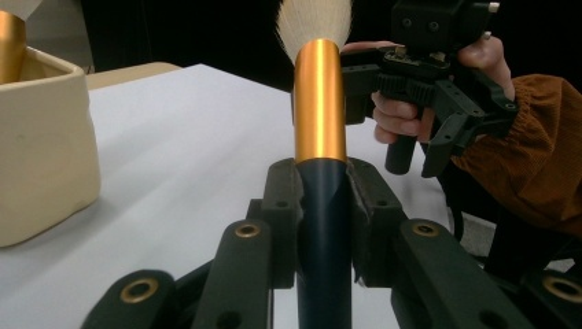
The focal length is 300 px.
I'm about to grab the gold ferrule at (317, 92). How wide is it? Give it in meters.
Answer:
0.015 metres or so.
What distance is the gold ferrule at (317, 92) from the camera at? Give it in meters.
Answer:
That's 0.089 metres.
